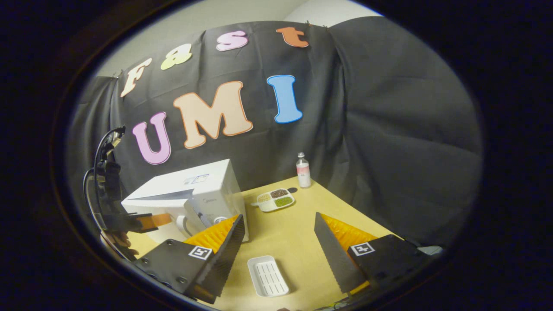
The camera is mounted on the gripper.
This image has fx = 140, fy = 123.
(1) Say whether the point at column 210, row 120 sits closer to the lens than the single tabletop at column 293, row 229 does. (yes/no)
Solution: no
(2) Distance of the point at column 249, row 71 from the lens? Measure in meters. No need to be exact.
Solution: About 0.57 meters from the camera.
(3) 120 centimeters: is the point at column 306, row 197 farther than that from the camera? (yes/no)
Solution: no
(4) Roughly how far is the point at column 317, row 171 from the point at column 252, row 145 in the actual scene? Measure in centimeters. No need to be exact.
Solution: Approximately 45 centimeters.
